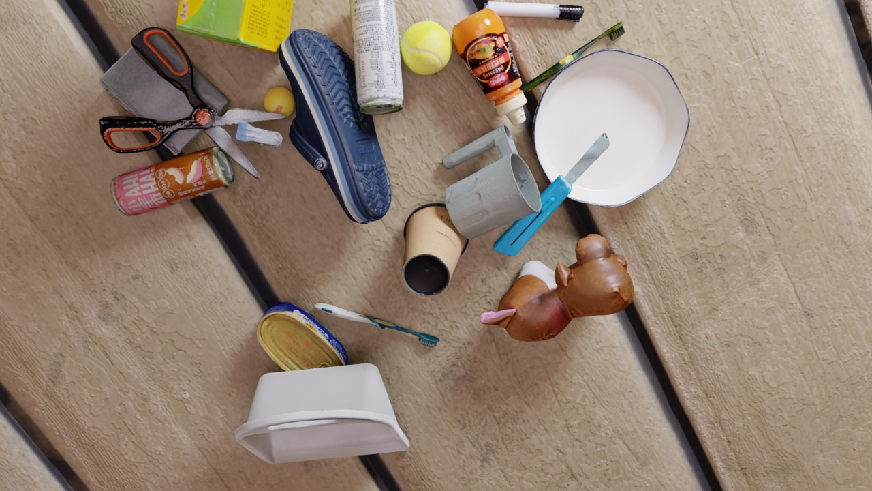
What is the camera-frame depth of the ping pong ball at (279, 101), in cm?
81.6
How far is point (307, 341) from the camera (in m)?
0.880
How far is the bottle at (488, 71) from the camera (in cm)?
80.1
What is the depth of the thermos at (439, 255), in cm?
83.0
